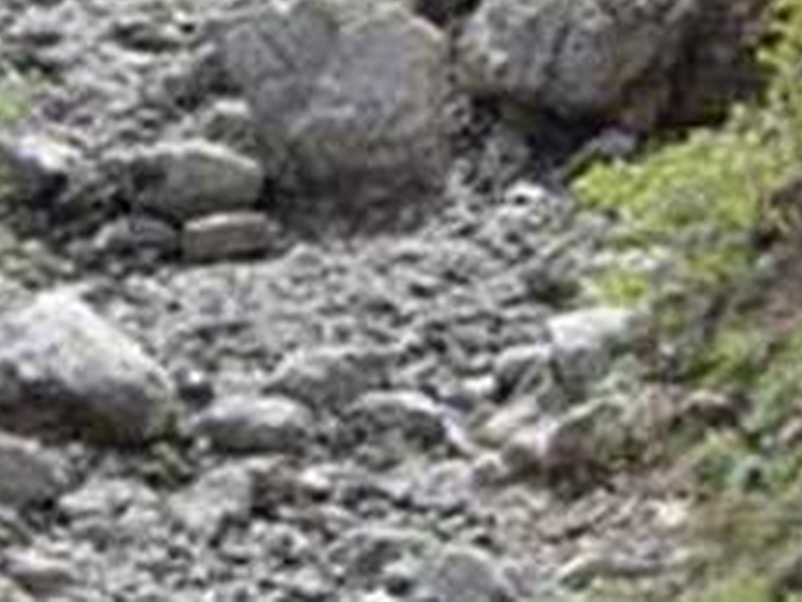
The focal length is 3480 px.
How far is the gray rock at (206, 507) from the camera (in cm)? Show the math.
Edges: (177, 526), (253, 476)
True span ≈ 33.8 cm
Apparent span = √((253 - 177)² + (526 - 476)²) = 91 px
Depth = focal length · true span / apparent span = 3480 · 33.8 / 91 = 1292.6 cm
